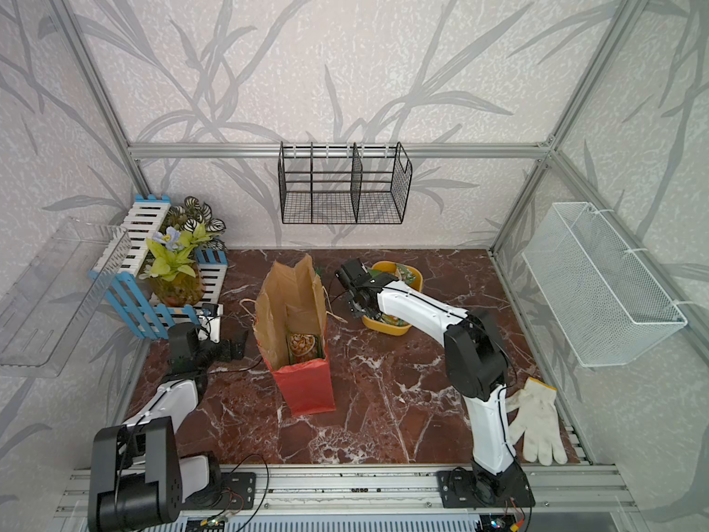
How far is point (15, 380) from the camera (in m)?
0.64
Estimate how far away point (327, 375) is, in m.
0.71
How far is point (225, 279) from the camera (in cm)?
115.0
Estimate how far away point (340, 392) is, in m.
0.90
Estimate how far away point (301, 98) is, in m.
0.88
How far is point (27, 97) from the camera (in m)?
0.66
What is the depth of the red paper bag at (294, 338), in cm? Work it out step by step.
Actual size ≈ 37.5 cm
Edges: (287, 263), (301, 414)
Size in the image = √((301 - 287)² + (414 - 263)²) = 152 px
Focal length ≈ 340 px
Distance = focal length × actual size / size in the image = 340 × 37.5 / 152 = 83.9 cm
